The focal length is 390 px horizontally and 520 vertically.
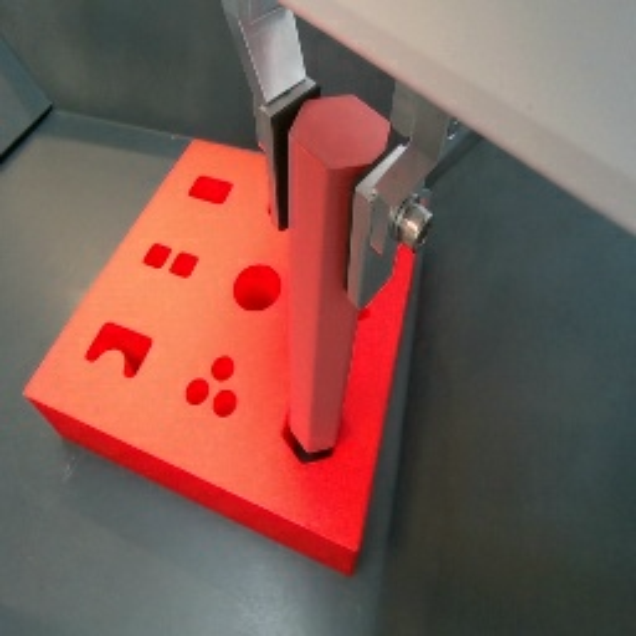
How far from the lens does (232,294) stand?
290 millimetres

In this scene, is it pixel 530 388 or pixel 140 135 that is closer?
pixel 530 388

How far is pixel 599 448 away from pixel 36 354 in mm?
400

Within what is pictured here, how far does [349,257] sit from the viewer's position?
0.152m

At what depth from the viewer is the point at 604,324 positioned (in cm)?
20.2

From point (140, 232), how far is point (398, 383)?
0.765ft

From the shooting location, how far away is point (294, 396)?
0.210m

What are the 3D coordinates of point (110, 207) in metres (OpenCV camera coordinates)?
(-0.216, -0.090, 0.416)

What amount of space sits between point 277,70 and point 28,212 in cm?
40.0

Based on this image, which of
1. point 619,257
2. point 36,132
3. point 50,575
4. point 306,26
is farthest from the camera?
point 36,132

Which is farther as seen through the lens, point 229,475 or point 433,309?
point 433,309

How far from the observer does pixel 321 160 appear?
12.9 centimetres

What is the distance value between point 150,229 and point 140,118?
22.0 centimetres

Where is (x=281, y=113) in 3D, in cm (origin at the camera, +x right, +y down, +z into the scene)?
(-1.1, -5.8, 14.5)

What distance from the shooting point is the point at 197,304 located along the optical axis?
11.26 inches

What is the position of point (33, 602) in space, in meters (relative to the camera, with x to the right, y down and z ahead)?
(-0.174, 0.134, 0.242)

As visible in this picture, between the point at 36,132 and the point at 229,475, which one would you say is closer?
the point at 229,475

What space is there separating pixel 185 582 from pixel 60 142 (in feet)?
1.418

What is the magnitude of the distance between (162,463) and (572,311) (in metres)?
0.250

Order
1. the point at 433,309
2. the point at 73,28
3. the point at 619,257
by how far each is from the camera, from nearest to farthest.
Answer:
the point at 619,257 < the point at 433,309 < the point at 73,28

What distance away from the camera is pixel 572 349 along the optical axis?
0.688ft

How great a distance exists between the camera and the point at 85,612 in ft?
0.782

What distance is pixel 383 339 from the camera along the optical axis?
10.61 inches
